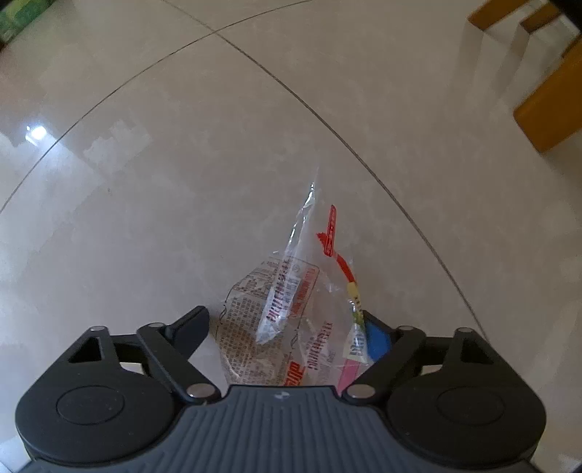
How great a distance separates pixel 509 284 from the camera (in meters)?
0.15

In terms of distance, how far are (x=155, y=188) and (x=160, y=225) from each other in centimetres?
2.5

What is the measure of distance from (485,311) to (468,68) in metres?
0.25

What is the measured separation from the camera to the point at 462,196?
0.16m

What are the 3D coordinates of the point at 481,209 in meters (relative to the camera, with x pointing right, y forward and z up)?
(0.144, 0.159, 0.030)

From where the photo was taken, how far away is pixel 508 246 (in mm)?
154

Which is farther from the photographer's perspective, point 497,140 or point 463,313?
point 497,140

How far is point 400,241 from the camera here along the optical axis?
15.2cm

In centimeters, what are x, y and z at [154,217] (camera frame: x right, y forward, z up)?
(-7.9, 14.9, 2.0)

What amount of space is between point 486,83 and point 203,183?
0.31 m

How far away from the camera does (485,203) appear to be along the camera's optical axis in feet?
0.52

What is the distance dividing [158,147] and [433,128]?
0.658ft

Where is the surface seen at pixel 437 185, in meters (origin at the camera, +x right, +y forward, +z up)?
(0.104, 0.160, 0.044)

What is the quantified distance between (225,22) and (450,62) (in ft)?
0.76

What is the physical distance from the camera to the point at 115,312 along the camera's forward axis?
0.14m

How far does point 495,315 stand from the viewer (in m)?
0.14

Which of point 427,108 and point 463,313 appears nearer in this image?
point 463,313

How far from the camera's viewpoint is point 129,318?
5.41 inches

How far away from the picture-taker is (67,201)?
0.15 m

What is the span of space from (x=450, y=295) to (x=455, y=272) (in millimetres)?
16
